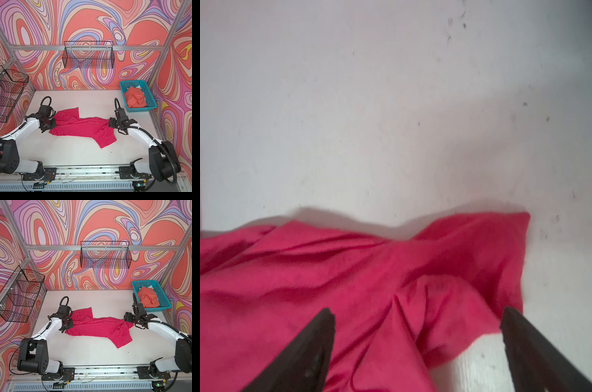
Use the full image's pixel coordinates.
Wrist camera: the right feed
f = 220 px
Question: Depth check: which is nearer the camera, pixel (367,118) or pixel (382,257)?
Answer: Should be pixel (382,257).

Question: How far away does the shirt at (317,278) sit from the point where this was shot?
Answer: Around 8.1in.

Question: Estimate depth: pixel (295,72).
Answer: Roughly 10.4in from the viewpoint.

Question: Tell me the distance from the viewpoint to pixel (377,327).
Answer: Depth: 7.2in.

